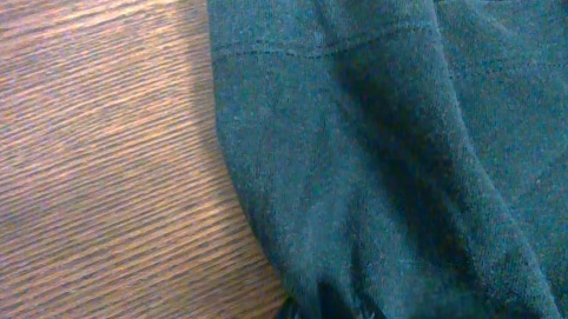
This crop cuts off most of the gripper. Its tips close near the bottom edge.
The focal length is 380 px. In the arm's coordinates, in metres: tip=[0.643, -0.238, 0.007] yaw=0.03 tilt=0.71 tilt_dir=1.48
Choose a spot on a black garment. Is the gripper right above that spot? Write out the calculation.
Black garment: pixel (463, 128)
Going straight down, the gripper lands at: (326, 313)
Error right in the image ≈ 0.039 m
Error up in the image ≈ 0.051 m
Image right, in the arm's axes = (cos(yaw), sin(yaw)) = (cos(0.03), sin(0.03)) = (1.000, 0.030)
Image up, in the arm's axes = (-sin(yaw), cos(yaw)) = (-0.030, 1.000)
Move = error right · image right + error up · image up = 0.039 · (1.000, 0.030) + 0.051 · (-0.030, 1.000) = (0.037, 0.052) m
New position = tip + move = (0.643, -0.238) + (0.037, 0.052) = (0.680, -0.186) m
Distance to move = √(0.037² + 0.052²) = 0.064 m
Lined up (within 0.02 m)? 0.064 ≥ 0.02, so no
